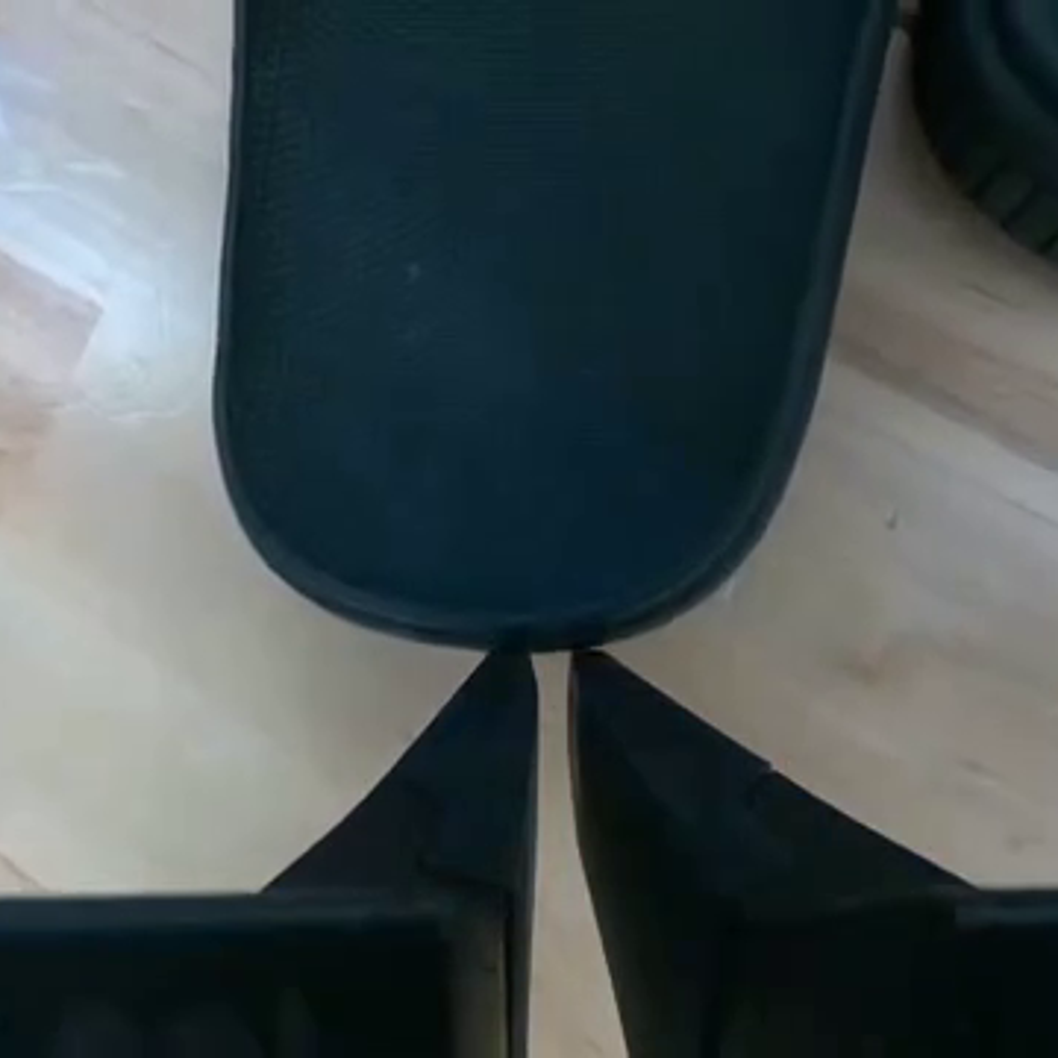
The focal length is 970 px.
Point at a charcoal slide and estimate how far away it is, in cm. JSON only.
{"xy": [545, 295], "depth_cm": 12.1}
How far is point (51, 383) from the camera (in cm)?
15.9
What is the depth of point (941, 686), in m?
0.129
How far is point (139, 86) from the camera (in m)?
0.156
